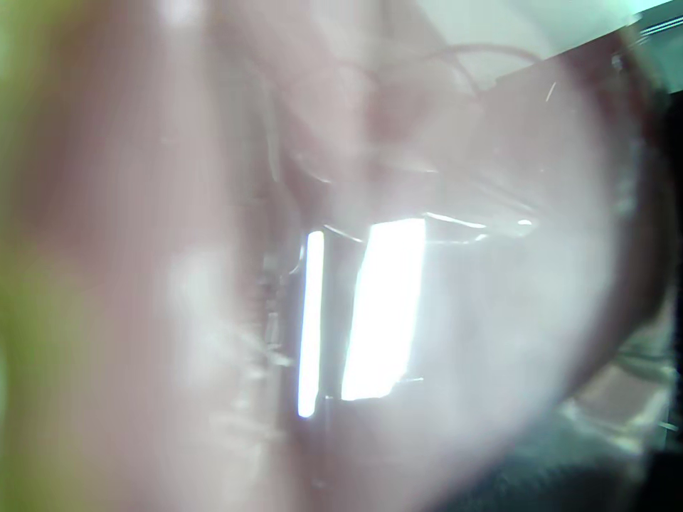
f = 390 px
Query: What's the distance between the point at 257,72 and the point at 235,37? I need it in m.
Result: That's roughly 0.011m.
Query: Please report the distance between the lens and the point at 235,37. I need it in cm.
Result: It's 11.2cm away.
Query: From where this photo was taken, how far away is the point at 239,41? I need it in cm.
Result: The camera is 11.2cm from the point at 239,41.
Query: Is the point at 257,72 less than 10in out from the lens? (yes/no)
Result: yes
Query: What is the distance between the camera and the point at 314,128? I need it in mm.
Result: The camera is 118mm from the point at 314,128.
